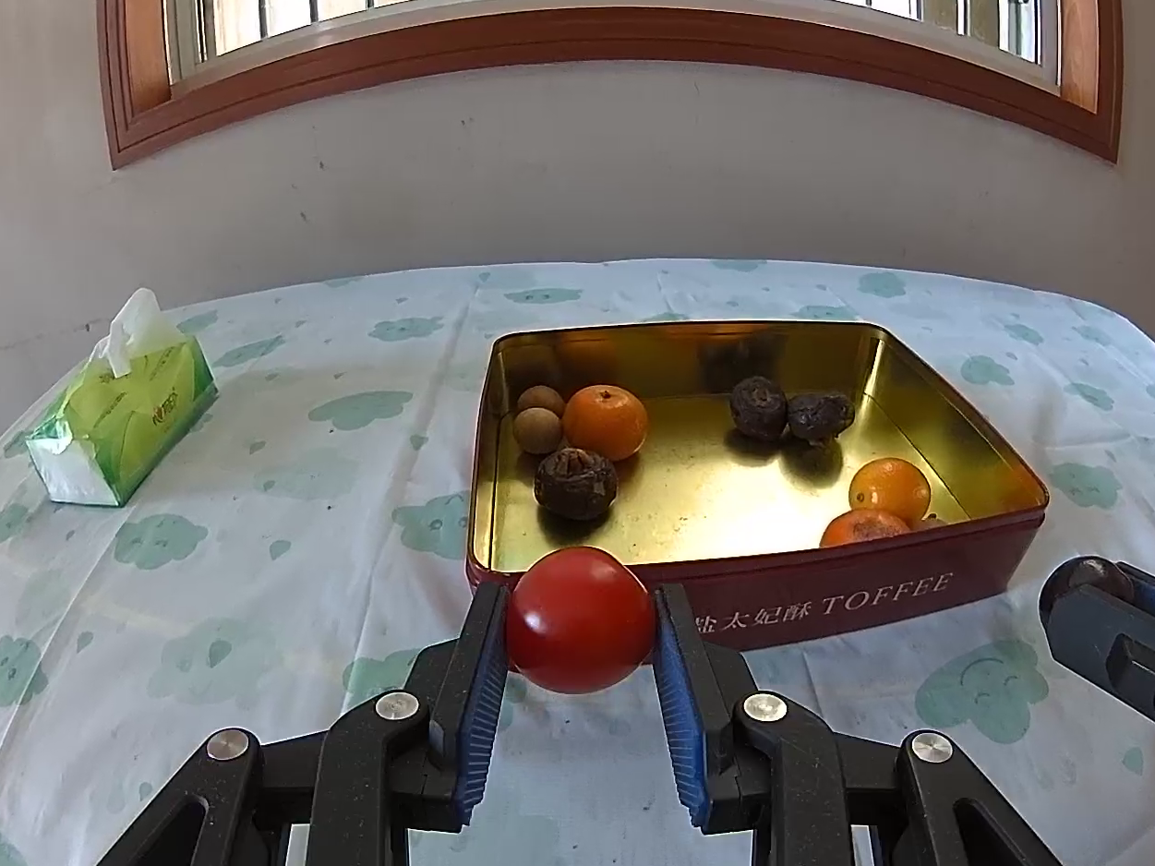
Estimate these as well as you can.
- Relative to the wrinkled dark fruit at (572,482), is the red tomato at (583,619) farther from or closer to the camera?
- closer
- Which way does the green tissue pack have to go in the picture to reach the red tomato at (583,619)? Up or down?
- down
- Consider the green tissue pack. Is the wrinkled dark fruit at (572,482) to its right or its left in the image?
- right
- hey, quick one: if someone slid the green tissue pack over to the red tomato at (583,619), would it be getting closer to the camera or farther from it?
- closer
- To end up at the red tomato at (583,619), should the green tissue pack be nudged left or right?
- right
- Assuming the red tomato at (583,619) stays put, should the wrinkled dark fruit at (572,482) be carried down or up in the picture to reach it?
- down
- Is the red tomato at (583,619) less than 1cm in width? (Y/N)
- N
